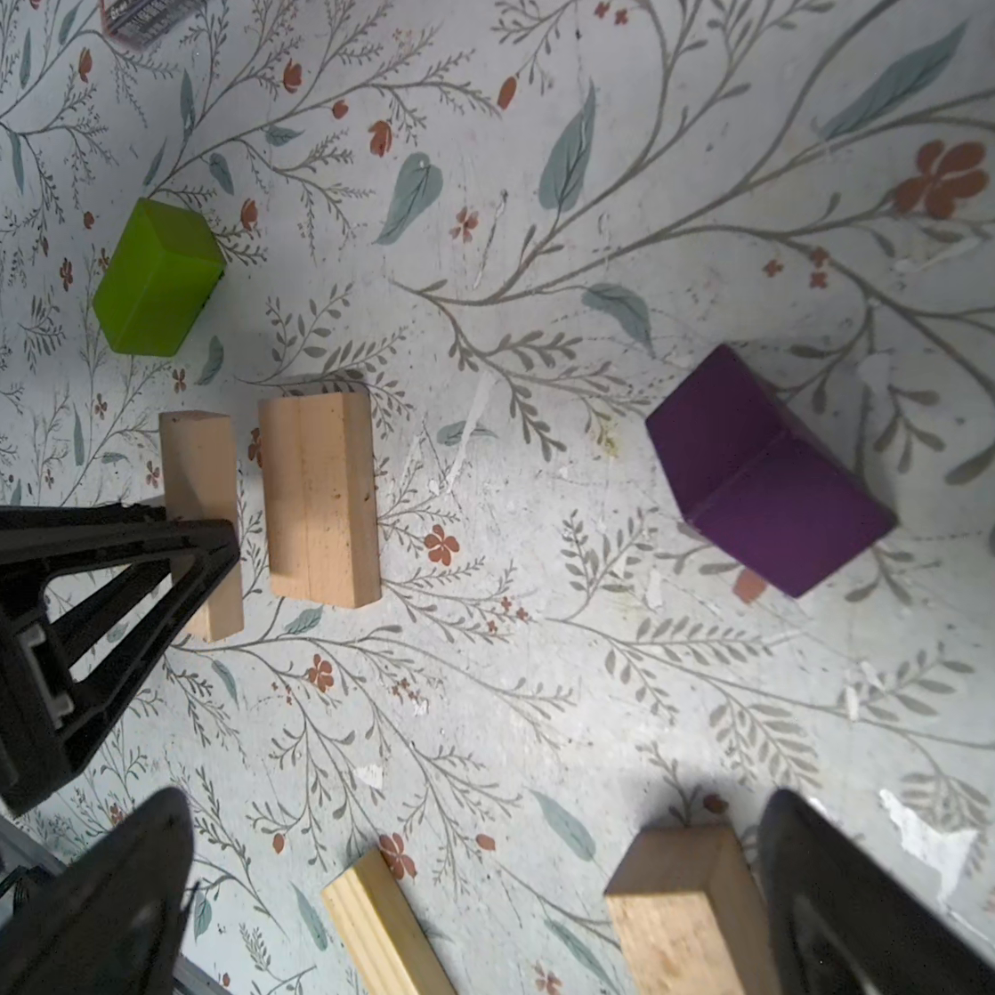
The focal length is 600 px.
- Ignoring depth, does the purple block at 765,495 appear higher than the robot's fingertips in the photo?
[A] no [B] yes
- B
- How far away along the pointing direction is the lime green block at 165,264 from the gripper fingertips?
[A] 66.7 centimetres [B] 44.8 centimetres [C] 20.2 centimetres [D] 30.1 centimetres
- C
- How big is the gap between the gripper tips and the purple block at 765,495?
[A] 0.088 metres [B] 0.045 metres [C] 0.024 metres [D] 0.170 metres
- A
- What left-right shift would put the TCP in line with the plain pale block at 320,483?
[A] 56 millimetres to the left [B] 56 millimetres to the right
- A
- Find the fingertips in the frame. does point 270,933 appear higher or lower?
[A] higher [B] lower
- B
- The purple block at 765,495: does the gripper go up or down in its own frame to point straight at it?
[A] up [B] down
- A
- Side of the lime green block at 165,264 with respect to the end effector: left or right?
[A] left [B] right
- A
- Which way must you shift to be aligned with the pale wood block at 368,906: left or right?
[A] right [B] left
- B
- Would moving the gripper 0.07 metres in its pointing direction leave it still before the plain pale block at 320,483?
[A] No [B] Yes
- B
